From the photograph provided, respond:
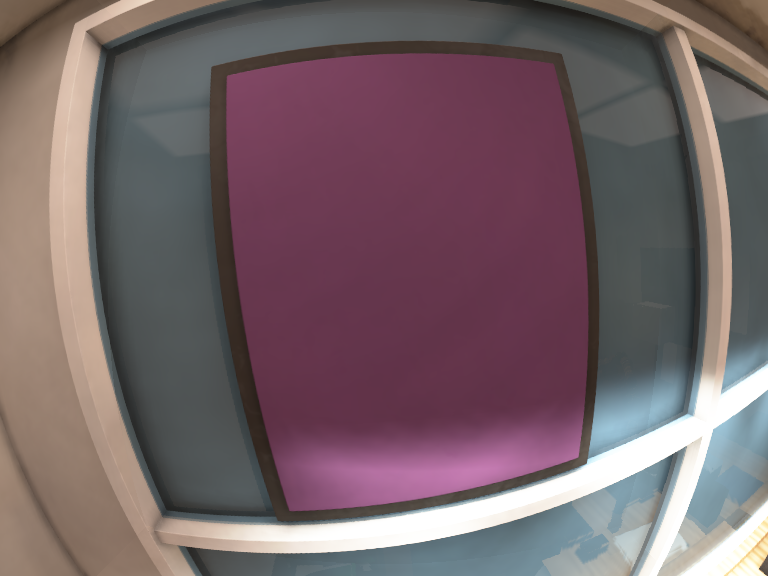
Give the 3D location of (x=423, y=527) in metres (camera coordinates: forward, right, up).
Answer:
(0.414, 0.056, -0.337)

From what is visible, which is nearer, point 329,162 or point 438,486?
point 329,162

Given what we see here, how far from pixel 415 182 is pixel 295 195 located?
0.456ft

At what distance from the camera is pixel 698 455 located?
46.2 cm

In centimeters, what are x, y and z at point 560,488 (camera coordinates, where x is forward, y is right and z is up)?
(43.6, 27.4, -31.1)

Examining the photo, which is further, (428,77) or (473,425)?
(473,425)

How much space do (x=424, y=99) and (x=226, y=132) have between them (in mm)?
245

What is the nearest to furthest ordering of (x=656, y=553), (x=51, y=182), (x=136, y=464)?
(x=51, y=182), (x=136, y=464), (x=656, y=553)

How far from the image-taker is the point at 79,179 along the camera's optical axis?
1.137 feet

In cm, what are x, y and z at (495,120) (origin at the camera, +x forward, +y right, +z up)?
(39.4, 14.1, 21.2)

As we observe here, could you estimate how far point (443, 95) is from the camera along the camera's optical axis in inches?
15.20

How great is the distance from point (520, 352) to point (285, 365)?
29.5 cm

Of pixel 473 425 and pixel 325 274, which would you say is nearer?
pixel 325 274

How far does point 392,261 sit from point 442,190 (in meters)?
0.10

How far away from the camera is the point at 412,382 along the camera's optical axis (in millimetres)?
416

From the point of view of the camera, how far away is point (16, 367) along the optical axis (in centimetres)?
41.0

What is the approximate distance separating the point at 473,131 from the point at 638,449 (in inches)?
23.46

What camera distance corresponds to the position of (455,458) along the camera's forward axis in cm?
43.3

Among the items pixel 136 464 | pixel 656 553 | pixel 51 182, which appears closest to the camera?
pixel 51 182

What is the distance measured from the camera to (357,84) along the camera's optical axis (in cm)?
37.7

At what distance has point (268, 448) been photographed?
415 mm

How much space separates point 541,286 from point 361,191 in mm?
253

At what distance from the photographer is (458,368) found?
42.0cm
